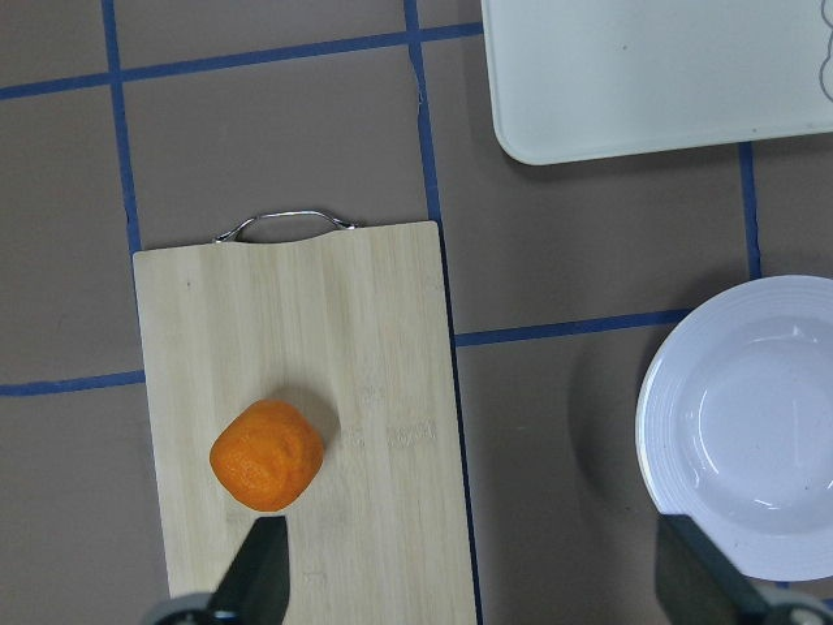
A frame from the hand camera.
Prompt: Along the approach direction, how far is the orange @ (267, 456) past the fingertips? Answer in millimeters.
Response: About 247 mm.

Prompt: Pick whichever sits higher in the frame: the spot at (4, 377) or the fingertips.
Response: The spot at (4, 377).

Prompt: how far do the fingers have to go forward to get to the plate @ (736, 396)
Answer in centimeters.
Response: About 30.0 cm.

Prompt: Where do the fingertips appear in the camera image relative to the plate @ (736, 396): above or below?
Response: Below.

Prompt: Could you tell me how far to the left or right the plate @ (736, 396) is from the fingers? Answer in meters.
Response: 0.231 m to the right.

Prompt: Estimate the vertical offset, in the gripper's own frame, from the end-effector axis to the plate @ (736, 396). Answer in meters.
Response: 0.037 m down.

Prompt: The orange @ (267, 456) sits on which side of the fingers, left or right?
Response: Left.

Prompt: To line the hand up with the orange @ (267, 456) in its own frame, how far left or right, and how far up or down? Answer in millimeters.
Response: 117 mm to the left, 66 mm down.

